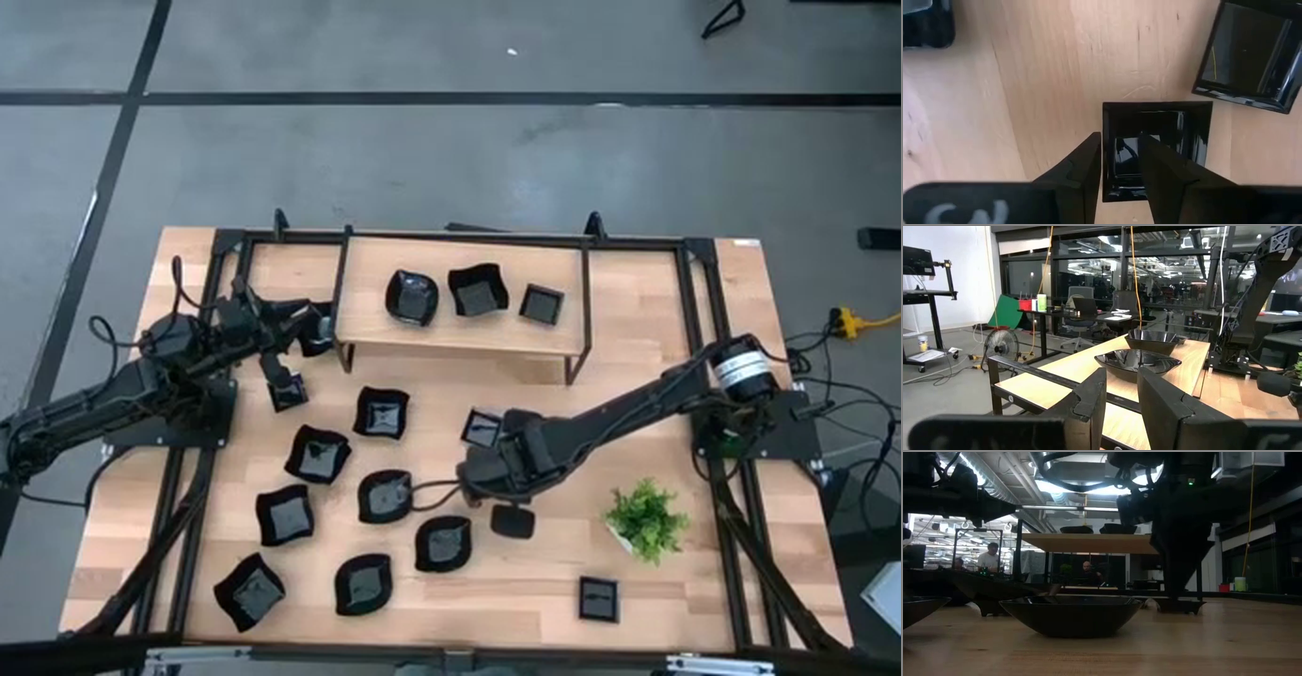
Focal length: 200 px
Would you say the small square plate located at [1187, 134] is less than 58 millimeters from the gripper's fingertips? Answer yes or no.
yes
